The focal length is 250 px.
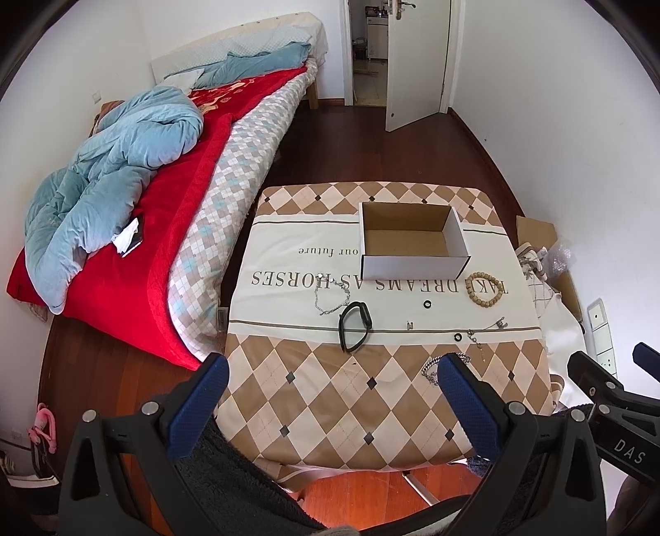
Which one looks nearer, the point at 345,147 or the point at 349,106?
the point at 345,147

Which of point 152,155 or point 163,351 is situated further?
point 152,155

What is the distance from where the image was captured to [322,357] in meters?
0.38

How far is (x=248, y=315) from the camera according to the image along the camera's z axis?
0.42 m

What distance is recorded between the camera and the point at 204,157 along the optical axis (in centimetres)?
61.0

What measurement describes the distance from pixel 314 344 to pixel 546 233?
101.0 cm

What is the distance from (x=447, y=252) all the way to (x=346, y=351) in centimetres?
27.4

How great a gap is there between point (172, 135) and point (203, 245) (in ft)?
1.34

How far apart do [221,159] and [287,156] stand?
939 mm

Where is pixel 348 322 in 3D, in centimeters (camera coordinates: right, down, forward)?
(2.7, 6.8, 40.4)

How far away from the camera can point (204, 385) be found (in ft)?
0.27

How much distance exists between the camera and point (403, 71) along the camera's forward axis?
121.6 centimetres

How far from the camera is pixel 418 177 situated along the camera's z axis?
1.29 metres

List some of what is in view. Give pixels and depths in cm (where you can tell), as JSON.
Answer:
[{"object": "thin silver chain", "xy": [330, 295]}, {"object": "black wristband", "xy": [353, 325], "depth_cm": 40.1}, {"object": "empty white cardboard box", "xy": [413, 243], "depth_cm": 47.6}, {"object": "checked cloth", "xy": [330, 396], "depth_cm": 34.4}, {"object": "wooden bead bracelet", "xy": [485, 289]}, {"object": "thick silver chain bracelet", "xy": [431, 370]}]

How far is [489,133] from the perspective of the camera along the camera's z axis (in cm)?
124.2

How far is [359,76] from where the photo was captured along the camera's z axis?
251.0 centimetres

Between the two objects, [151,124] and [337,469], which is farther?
[151,124]

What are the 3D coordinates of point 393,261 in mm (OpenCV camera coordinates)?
(96, -29, 390)
